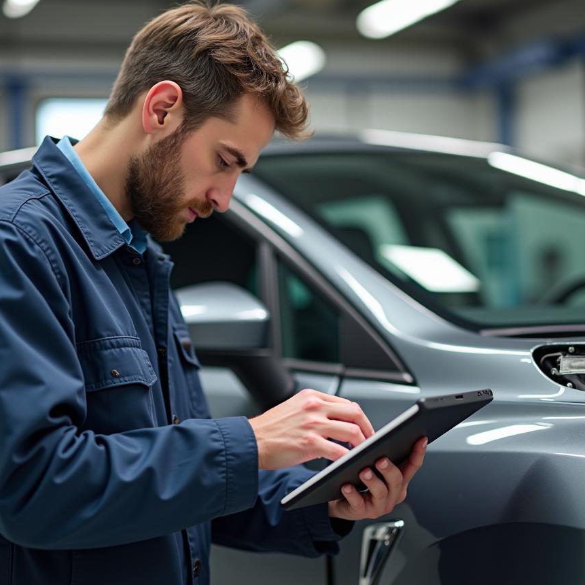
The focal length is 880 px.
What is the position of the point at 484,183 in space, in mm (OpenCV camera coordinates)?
(545, -311, 2522)

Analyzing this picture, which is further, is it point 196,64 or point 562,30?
point 562,30

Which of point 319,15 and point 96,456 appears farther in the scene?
point 319,15

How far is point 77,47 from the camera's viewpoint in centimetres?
1011

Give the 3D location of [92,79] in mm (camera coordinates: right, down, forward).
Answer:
(-2271, -2416, 9958)

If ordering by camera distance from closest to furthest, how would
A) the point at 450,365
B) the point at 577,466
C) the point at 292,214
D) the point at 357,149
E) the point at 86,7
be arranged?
the point at 577,466
the point at 450,365
the point at 292,214
the point at 357,149
the point at 86,7

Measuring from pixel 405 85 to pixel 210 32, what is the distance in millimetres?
10373

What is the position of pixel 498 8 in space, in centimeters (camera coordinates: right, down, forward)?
(255, -352, 1101)

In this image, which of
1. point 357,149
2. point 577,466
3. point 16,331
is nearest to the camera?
point 16,331

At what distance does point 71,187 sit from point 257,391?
24.6 inches

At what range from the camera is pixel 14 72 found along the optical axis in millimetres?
9691

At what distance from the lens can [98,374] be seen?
1.13 meters

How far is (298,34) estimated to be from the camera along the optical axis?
10.6 meters

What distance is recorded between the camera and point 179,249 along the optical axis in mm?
2201

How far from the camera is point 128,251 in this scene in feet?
4.17

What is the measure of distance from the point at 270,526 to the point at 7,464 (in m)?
0.57

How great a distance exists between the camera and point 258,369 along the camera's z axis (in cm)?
170

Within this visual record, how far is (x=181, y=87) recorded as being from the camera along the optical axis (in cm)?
126

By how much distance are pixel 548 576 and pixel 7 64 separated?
9.82m

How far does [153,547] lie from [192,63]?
2.25 ft

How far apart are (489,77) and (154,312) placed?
10.3 m

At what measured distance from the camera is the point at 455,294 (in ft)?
8.53

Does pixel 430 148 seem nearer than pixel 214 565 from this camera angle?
No
